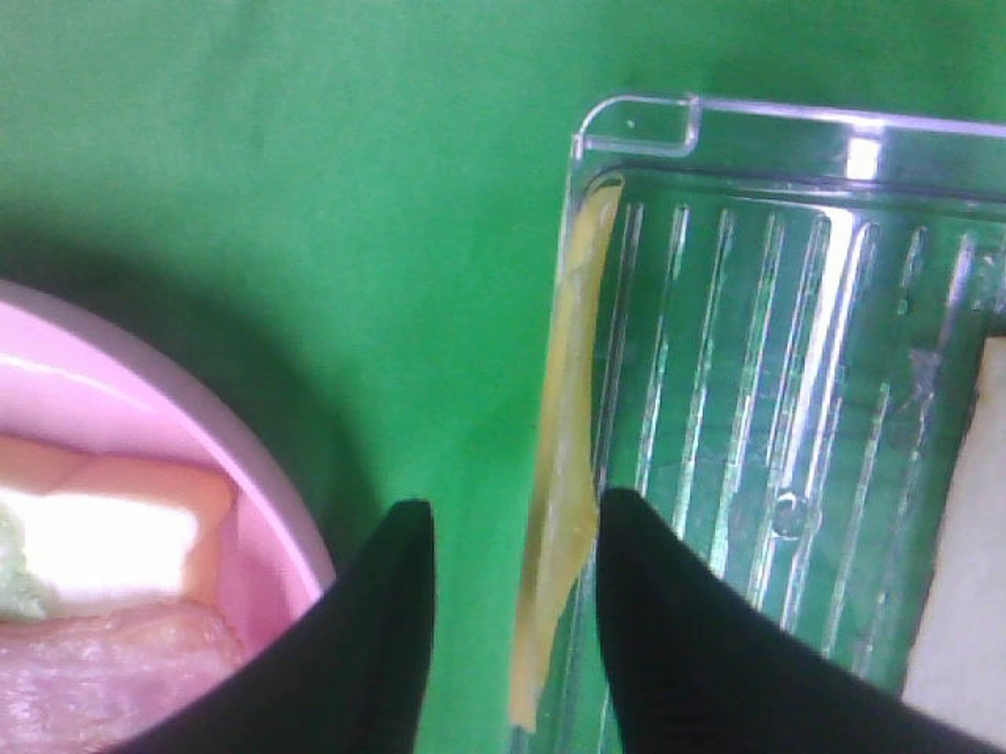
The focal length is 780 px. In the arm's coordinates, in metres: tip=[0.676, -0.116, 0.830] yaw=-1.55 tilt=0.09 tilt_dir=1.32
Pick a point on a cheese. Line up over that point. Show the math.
Cheese: at (117, 533)
Spot straight below the gripper: (524, 358)
Offset right in the picture ≈ -0.095 m
Offset up in the picture ≈ -0.036 m
Picture right, in the arm's axes = (cos(yaw), sin(yaw)) = (cos(-1.55), sin(-1.55)) = (0.021, -1.000)
Picture up, in the arm's axes = (-sin(yaw), cos(yaw)) = (1.000, 0.021)
Move = offset right * picture right + offset up * picture up = -0.095 * (0.021, -1.000) + (-0.036) * (1.000, 0.021) = (-0.038, 0.094) m
Target = tip + move = (0.676, -0.116) + (-0.038, 0.094) = (0.638, -0.022) m
Distance to move = sqrt((-0.038)^2 + 0.094^2) = 0.101 m
Already lined up (within 0.02 m)? 0.101 >= 0.02, so no
